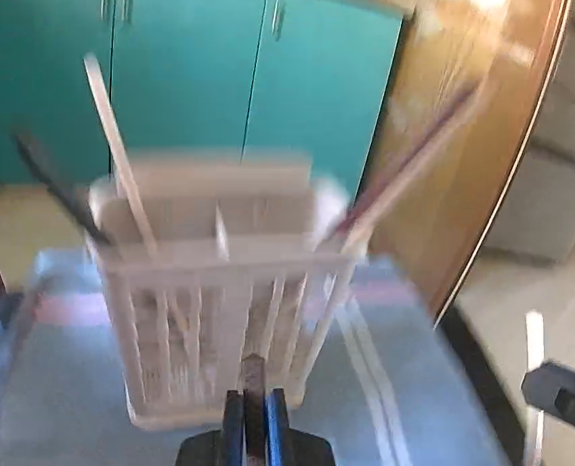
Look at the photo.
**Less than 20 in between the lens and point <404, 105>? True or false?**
False

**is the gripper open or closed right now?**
Looks closed, or nearly so

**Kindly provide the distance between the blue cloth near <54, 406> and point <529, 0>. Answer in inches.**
40.1

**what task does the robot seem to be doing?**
It seems to be putting utensils into or taking them out of a slotted holder.

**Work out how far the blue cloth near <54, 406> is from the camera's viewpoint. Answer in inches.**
10.5

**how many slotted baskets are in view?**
There is one slotted basket.

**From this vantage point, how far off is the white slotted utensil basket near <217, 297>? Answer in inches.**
8.1

